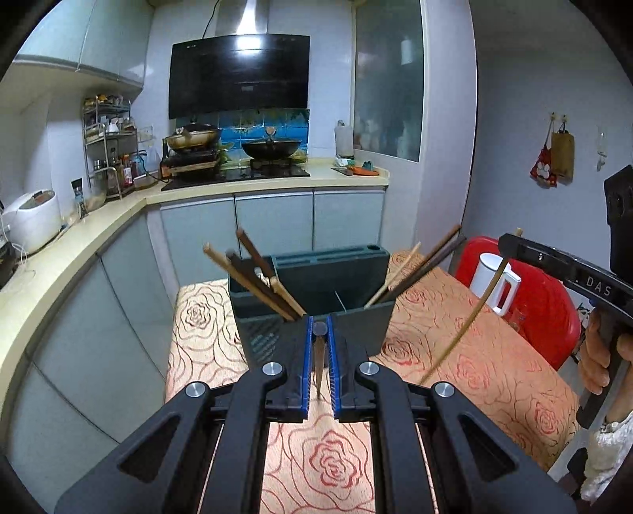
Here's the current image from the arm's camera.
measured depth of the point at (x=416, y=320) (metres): 0.44
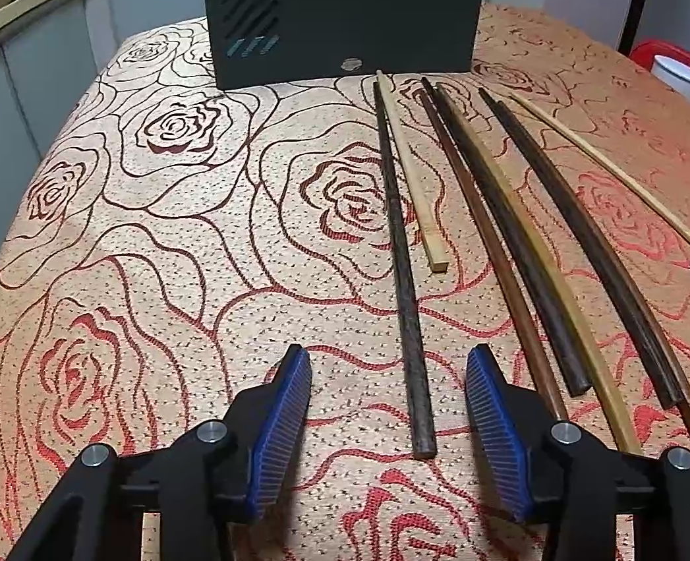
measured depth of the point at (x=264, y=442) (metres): 0.08
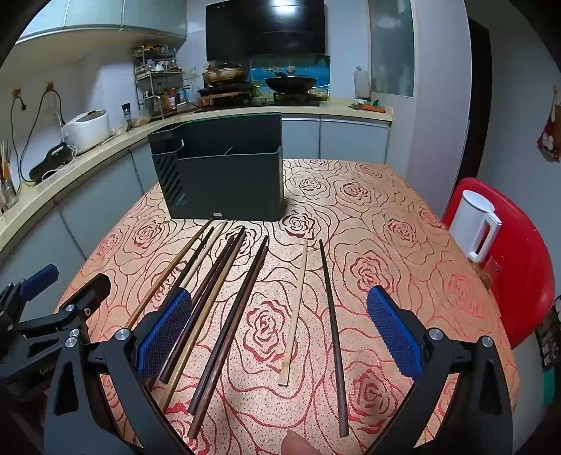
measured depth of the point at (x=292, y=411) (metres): 0.13
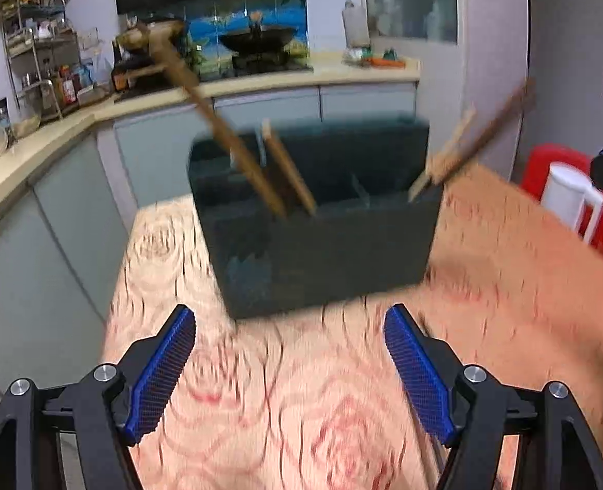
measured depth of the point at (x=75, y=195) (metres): 0.77
